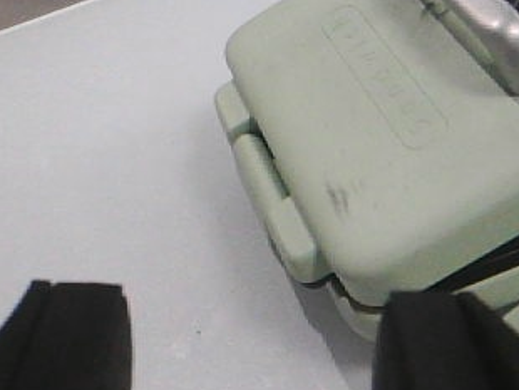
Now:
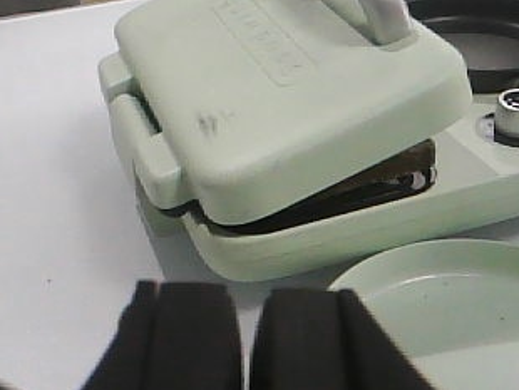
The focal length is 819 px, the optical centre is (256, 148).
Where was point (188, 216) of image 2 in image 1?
[329, 287]
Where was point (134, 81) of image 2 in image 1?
[254, 122]
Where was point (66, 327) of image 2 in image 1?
[223, 388]
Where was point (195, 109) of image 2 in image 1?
[322, 177]
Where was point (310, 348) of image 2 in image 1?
on the gripper
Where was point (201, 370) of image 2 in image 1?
on the gripper
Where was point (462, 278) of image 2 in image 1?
out of view
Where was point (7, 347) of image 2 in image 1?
out of view
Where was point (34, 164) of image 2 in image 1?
[163, 185]
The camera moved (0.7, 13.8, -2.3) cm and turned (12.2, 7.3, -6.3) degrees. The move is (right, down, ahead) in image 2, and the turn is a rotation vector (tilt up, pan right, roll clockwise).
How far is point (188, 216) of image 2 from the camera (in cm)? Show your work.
In image 1: (329, 287)
Lens distortion: small
Corrected for the turn = (329, 287) rotated by (-12.2, -7.3, 6.3) degrees = (199, 477)
Parallax in y = 477 - 216 = 261 px
Pixels from centre = 477 - 148 = 329 px
Depth = (focal length * move down - pixels from centre * move ahead) / parallax = (819 * 13.8 - 329 * (-2.3)) / 261 = (11302.2 - (-756.7)) / 261 = 12058.9 / 261 = 46.2 cm
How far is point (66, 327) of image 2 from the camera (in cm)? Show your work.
In image 1: (223, 388)
Lens distortion: small
Corrected for the turn = (223, 388) rotated by (-12.2, -7.3, 6.3) degrees = (70, 587)
Parallax in y = 587 - 327 = 260 px
Pixels from centre = 587 - 148 = 439 px
Depth = (focal length * move down - pixels from centre * move ahead) / parallax = (819 * 13.8 - 439 * (-2.3)) / 260 = (11302.2 - (-1009.7)) / 260 = 12311.9 / 260 = 47.4 cm
